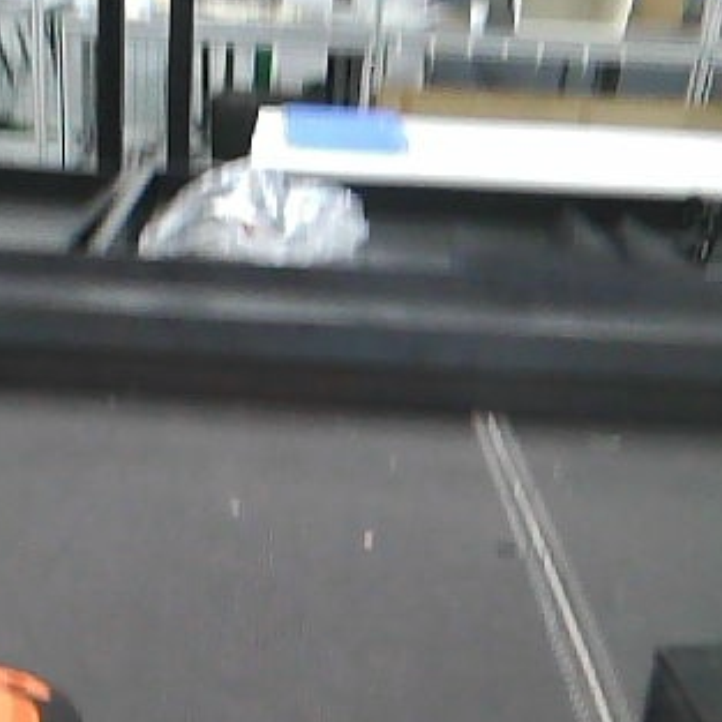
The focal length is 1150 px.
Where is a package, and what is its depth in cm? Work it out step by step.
Position in the image: (245, 215)
Edges: (167, 206), (365, 221)
Size in pixels = √((365 - 167)² + (221 - 206)²) = 199 px
Physical size ≈ 28.5 cm
Depth = focal length × physical size / size in pixels = 1150 × 28.5 / 199 = 164.7 cm
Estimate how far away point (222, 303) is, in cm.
114.0
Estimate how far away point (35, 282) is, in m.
1.133
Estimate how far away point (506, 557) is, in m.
0.721
